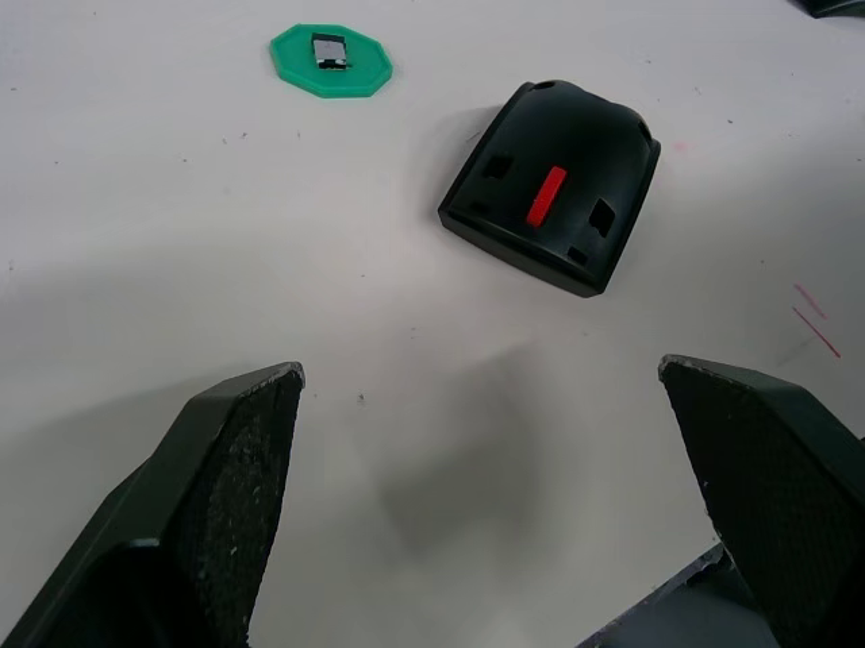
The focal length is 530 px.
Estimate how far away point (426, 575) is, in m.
0.12
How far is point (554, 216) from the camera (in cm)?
16.1
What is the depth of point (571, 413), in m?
0.14
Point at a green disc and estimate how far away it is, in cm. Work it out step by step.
Location: (368, 73)
Edges: (273, 61), (389, 61)
Apparent size = 389 - 273 = 116 px
True size ≈ 4.5 cm
Distance = focal length · true size / apparent size = 530 · 4.5 / 116 = 20.6 cm
